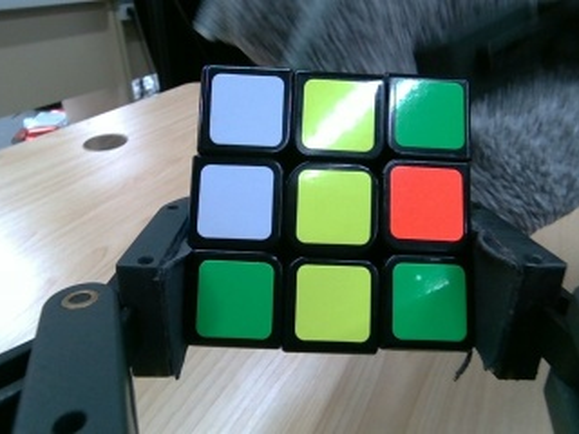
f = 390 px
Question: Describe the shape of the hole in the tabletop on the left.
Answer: The hole in the tabletop is round.

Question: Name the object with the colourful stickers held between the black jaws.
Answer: a Rubik's cube

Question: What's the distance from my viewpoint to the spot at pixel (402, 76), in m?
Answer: 0.086

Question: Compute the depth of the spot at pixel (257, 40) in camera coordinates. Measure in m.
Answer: 0.131

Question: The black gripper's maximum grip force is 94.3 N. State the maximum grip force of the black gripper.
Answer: The black gripper's maximum grip force is 94.3 N.

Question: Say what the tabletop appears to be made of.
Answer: The tabletop appears to be made of light wood.

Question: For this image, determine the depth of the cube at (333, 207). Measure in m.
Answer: 0.085

